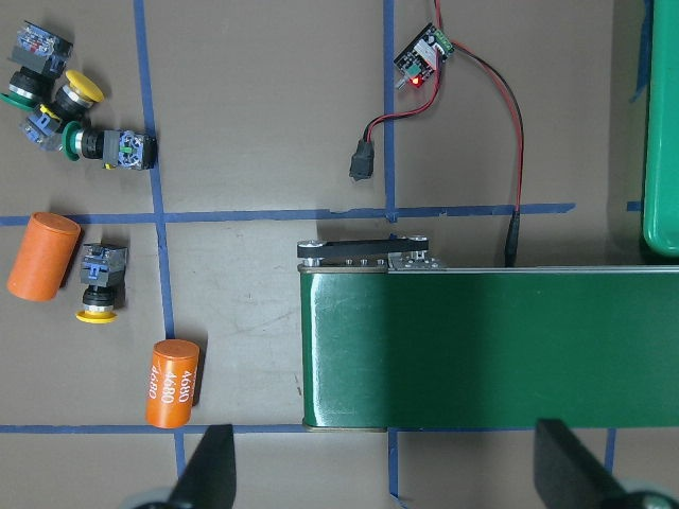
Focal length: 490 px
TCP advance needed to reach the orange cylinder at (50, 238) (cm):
32.5
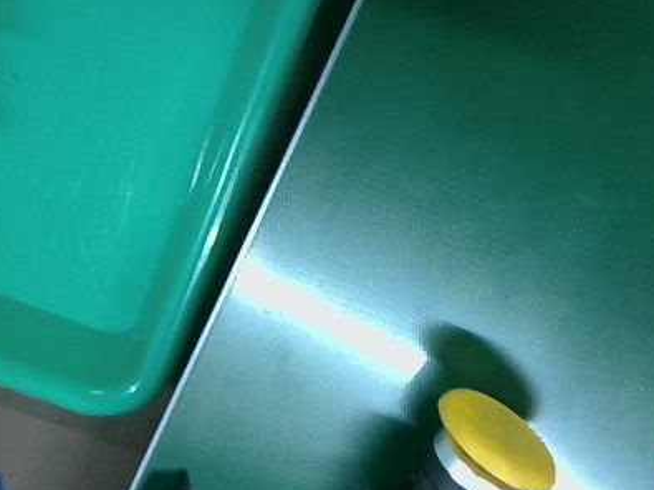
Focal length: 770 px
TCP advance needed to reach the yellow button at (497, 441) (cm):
5.1
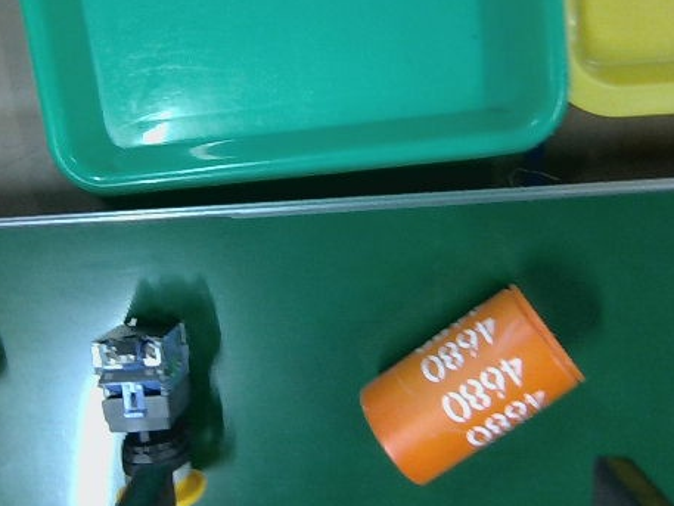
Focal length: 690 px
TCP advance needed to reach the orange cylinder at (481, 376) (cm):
10.2
